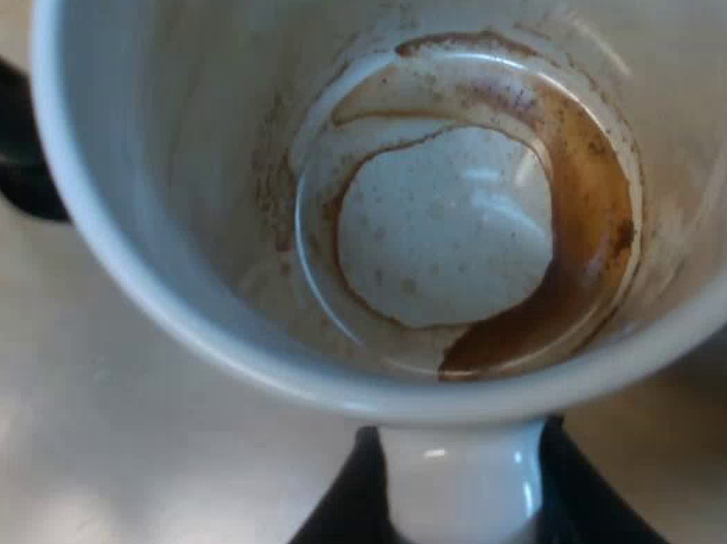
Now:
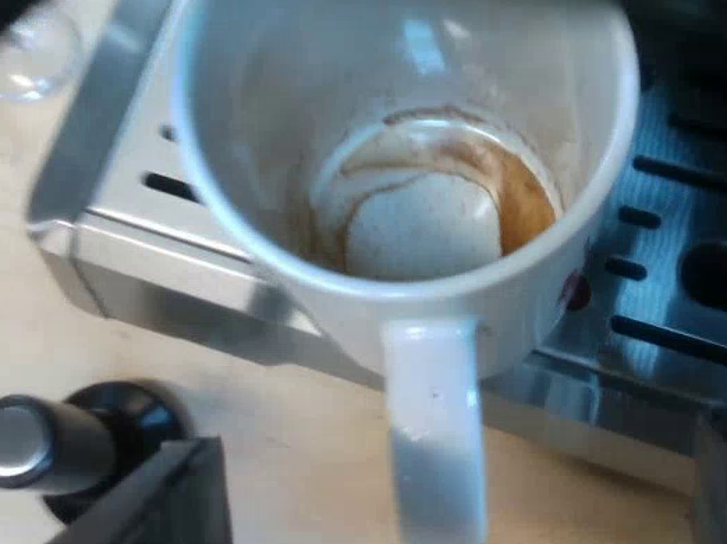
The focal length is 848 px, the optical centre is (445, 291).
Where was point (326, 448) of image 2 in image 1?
hidden
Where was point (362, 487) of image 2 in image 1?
hidden
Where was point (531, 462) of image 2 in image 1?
hidden
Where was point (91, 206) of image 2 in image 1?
out of view
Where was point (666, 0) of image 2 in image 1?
out of view
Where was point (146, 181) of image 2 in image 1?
out of view
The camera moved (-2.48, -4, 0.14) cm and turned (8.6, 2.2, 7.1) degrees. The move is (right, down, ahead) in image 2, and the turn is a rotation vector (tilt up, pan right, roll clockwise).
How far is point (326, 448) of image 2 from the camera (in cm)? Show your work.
Same point in image 1: hidden, so can't triangulate
Depth by eye ≈ 28.3 cm
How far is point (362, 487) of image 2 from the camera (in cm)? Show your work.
Same point in image 1: hidden, so can't triangulate
Depth by eye ≈ 28.0 cm
